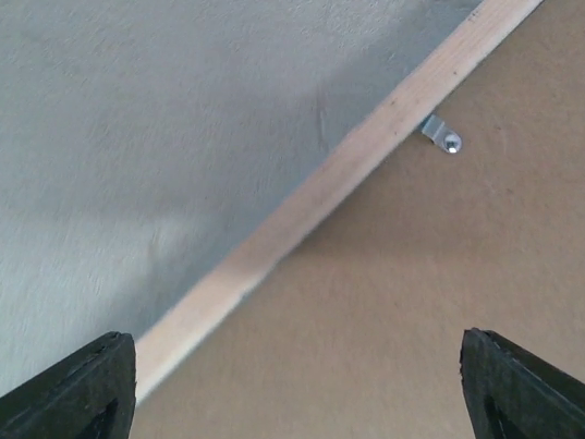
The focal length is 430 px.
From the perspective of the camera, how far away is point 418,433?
6.18 inches

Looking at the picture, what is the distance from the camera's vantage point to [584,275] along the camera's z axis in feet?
0.510

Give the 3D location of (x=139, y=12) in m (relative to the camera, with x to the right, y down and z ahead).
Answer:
(-0.056, -0.076, 0.153)

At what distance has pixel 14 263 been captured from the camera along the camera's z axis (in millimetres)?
152

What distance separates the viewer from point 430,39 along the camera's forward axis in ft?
0.517

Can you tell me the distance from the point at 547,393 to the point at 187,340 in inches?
4.05

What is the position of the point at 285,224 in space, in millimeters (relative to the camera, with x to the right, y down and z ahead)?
(-2, 2, 138)

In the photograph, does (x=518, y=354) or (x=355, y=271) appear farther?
(x=355, y=271)

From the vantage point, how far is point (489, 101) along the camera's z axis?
0.519 feet

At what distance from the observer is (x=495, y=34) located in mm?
140

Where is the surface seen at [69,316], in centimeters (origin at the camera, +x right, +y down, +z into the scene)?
(-8.0, 3.5, 15.3)

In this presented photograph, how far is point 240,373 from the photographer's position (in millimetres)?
156

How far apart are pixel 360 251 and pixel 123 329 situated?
0.296ft

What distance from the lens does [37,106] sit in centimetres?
15.2

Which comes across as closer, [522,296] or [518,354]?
[518,354]

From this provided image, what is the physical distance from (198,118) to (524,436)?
0.435 feet

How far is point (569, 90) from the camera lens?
0.524 ft

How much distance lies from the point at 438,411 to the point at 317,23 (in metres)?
0.150

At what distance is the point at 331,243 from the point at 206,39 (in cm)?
8.8

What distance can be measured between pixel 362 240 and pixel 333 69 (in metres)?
0.064

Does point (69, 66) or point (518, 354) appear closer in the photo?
point (518, 354)
